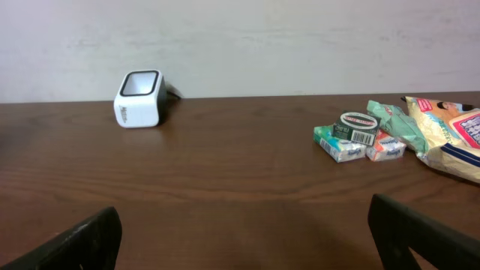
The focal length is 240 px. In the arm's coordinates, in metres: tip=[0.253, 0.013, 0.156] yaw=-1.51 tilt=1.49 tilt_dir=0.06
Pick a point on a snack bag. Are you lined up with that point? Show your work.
Snack bag: pixel (447, 119)
Going straight down, the gripper lands: below the picture
Offset right in the picture: about 0.330 m
Offset up in the picture: about 0.283 m
Picture right, in the arm's axes = (cos(yaw), sin(yaw)) = (cos(-1.51), sin(-1.51)) = (0.061, -0.998)
Picture up, in the arm's axes = (-sin(yaw), cos(yaw)) = (0.998, 0.061)
Move = offset right * picture right + offset up * picture up = 0.330 * (0.061, -0.998) + 0.283 * (0.998, 0.061) = (0.303, -0.312) m
New position = tip + move = (0.253, 0.013) + (0.303, -0.312) = (0.556, -0.299) m
Distance to move = sqrt(0.303^2 + (-0.312)^2) = 0.435 m
Lined up (within 0.02 m)? 0.435 >= 0.02, so no
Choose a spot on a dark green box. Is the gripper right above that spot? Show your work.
Dark green box: pixel (357, 126)
Going straight down, the gripper lands: below the picture
Offset right in the picture: about 0.177 m
Offset up in the picture: about 0.266 m
Picture right, in the arm's axes = (cos(yaw), sin(yaw)) = (cos(-1.51), sin(-1.51)) = (0.061, -0.998)
Picture up, in the arm's axes = (-sin(yaw), cos(yaw)) = (0.998, 0.061)
Move = offset right * picture right + offset up * picture up = 0.177 * (0.061, -0.998) + 0.266 * (0.998, 0.061) = (0.276, -0.160) m
New position = tip + move = (0.253, 0.013) + (0.276, -0.160) = (0.529, -0.147) m
Distance to move = sqrt(0.276^2 + (-0.160)^2) = 0.319 m
Lined up (within 0.02 m)? 0.319 >= 0.02, so no
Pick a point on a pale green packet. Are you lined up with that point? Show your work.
Pale green packet: pixel (399, 126)
Going straight down, the gripper lands: below the picture
Offset right in the picture: about 0.247 m
Offset up in the picture: about 0.271 m
Picture right, in the arm's axes = (cos(yaw), sin(yaw)) = (cos(-1.51), sin(-1.51)) = (0.061, -0.998)
Picture up, in the arm's axes = (-sin(yaw), cos(yaw)) = (0.998, 0.061)
Move = offset right * picture right + offset up * picture up = 0.247 * (0.061, -0.998) + 0.271 * (0.998, 0.061) = (0.286, -0.230) m
New position = tip + move = (0.253, 0.013) + (0.286, -0.230) = (0.539, -0.217) m
Distance to move = sqrt(0.286^2 + (-0.230)^2) = 0.367 m
Lined up (within 0.02 m)? 0.367 >= 0.02, so no
